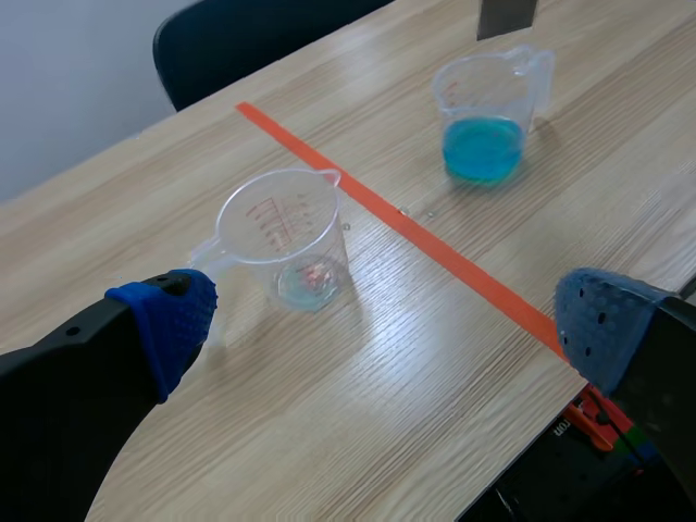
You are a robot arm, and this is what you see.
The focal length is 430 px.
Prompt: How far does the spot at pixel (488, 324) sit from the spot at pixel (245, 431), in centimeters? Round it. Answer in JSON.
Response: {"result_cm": 20}

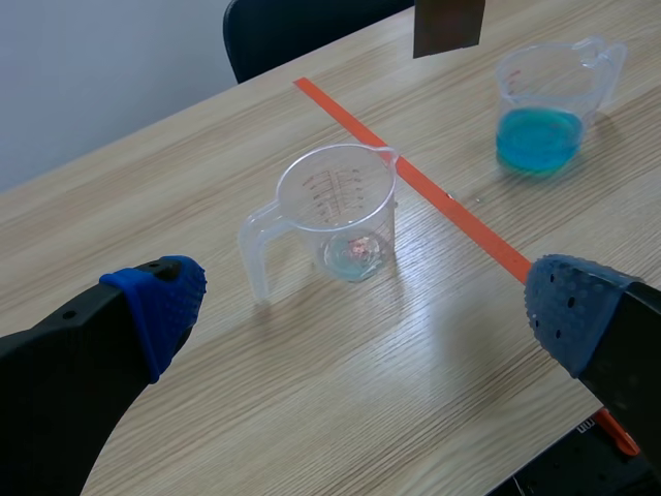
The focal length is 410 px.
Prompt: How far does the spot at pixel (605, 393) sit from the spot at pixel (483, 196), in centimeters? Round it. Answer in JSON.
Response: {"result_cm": 33}

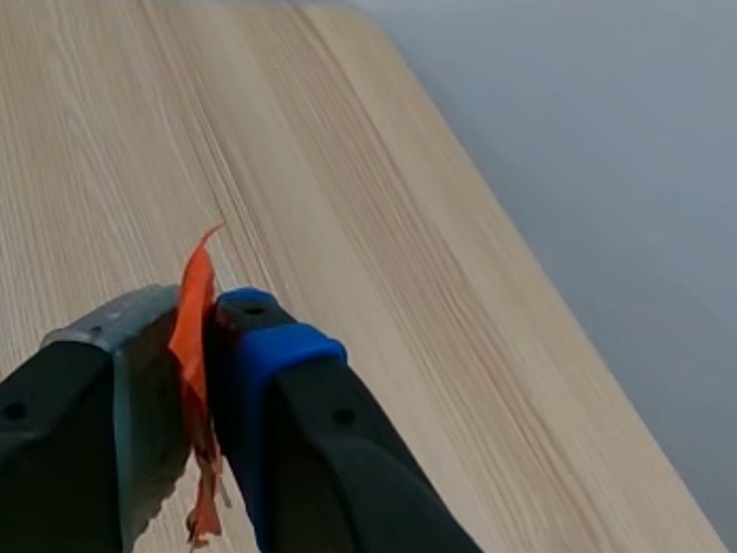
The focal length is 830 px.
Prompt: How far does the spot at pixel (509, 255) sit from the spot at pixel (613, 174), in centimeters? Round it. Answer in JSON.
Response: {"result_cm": 27}

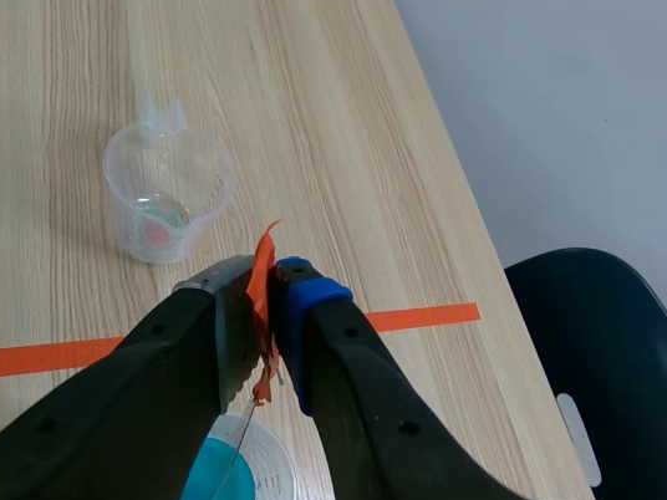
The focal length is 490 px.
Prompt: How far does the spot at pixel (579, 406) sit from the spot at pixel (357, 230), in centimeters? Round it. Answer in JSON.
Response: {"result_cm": 34}

